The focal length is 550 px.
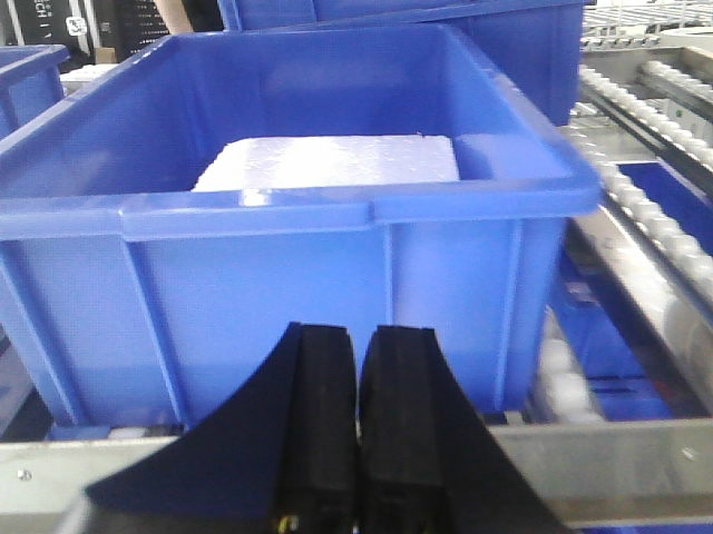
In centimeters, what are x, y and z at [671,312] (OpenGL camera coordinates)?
(24.3, -5.1, -41.0)

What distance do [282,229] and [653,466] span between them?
0.862 feet

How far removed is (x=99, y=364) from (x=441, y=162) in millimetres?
337

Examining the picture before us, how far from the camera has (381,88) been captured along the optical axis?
2.245ft

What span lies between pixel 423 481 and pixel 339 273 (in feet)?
0.745

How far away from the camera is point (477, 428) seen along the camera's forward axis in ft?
0.283

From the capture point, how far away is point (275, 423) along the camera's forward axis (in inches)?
3.23

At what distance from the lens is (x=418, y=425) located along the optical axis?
8.5 cm

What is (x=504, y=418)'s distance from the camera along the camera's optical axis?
352 mm

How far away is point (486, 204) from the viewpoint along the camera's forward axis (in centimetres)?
26.8

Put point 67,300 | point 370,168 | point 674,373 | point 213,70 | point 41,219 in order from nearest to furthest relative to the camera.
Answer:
1. point 41,219
2. point 67,300
3. point 674,373
4. point 370,168
5. point 213,70

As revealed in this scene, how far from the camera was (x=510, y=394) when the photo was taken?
1.141ft

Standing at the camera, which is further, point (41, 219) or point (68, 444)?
point (68, 444)

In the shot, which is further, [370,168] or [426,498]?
[370,168]

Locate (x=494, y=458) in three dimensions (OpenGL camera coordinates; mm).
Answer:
(22, -31, -80)

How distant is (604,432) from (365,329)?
0.154 meters

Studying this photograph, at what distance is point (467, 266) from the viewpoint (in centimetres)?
30.3

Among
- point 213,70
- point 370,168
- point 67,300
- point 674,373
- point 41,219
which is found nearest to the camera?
point 41,219

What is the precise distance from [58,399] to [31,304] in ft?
0.251

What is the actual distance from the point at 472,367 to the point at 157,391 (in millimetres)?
200

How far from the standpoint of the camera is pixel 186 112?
679 millimetres

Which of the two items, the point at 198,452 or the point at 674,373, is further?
the point at 674,373

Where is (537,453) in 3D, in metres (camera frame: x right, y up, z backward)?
(0.114, -0.124, -0.326)
